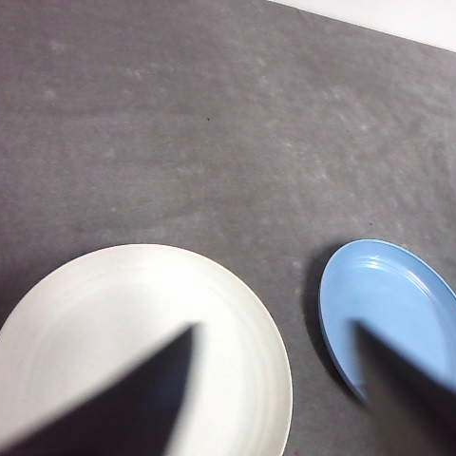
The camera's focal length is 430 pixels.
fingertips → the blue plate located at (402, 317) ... 14.6 inches
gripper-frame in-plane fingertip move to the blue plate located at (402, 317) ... 5.3 inches right, 7.1 inches down
